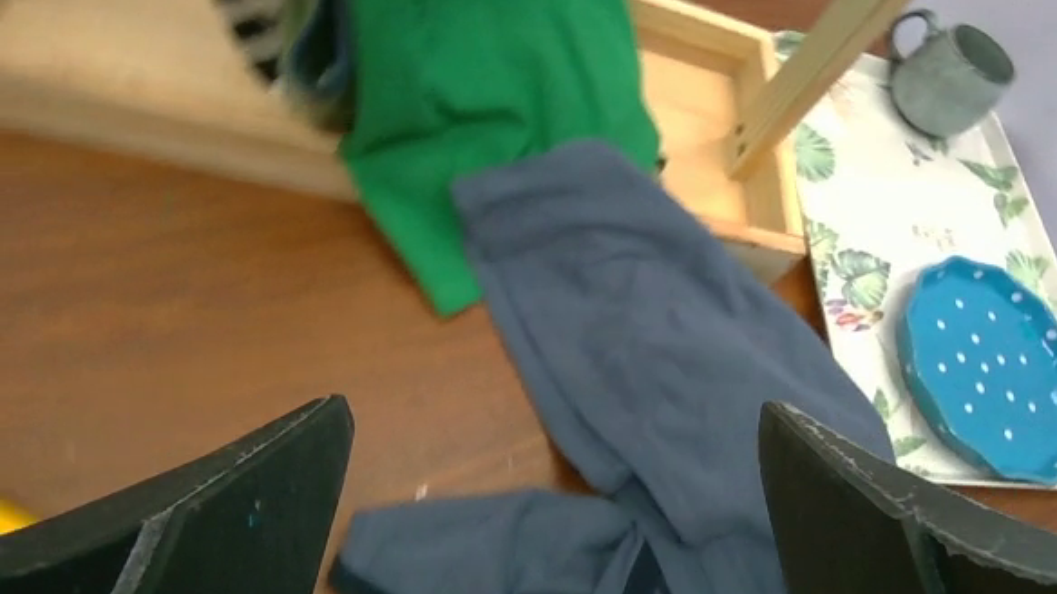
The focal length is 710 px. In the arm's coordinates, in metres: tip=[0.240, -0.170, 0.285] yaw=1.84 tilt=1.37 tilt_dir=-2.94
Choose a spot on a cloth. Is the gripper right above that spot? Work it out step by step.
Cloth: pixel (493, 29)
Spot straight below the gripper: (405, 579)
Offset right in the picture: about 0.004 m
Offset up in the picture: about 0.296 m
Picture right, in the arm's axes = (cos(yaw), sin(yaw)) = (cos(1.84), sin(1.84)) = (-0.266, 0.964)
Picture up, in the arm's axes = (-sin(yaw), cos(yaw)) = (-0.964, -0.266)
Move = offset right * picture right + offset up * picture up = 0.004 * (-0.266, 0.964) + 0.296 * (-0.964, -0.266) = (-0.286, -0.075) m
Target = tip + move = (0.240, -0.170) + (-0.286, -0.075) = (-0.046, -0.245) m
Distance to move = sqrt((-0.286)^2 + (-0.075)^2) = 0.296 m
Lined up (within 0.02 m)? 0.296 >= 0.02, so no
